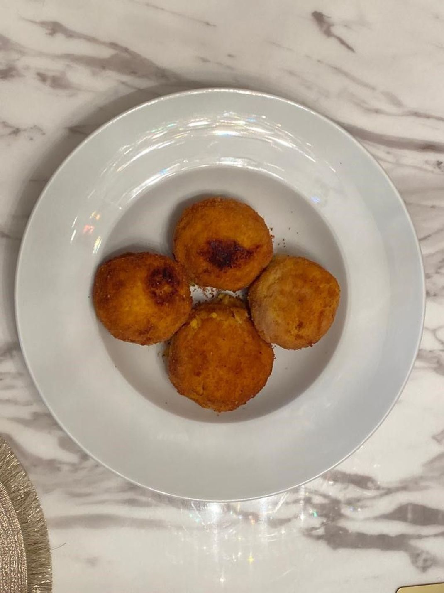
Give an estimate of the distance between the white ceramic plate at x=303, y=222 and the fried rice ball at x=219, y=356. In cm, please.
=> about 9.9 cm
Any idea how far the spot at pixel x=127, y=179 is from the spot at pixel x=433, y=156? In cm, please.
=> about 19.7 cm
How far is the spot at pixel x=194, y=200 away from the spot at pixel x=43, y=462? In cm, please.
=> about 19.3 cm
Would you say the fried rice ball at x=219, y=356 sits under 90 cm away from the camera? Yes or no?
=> yes
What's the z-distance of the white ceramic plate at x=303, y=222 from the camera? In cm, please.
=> about 47.4 cm
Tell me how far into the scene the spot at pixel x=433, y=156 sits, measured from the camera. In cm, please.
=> about 48.7 cm
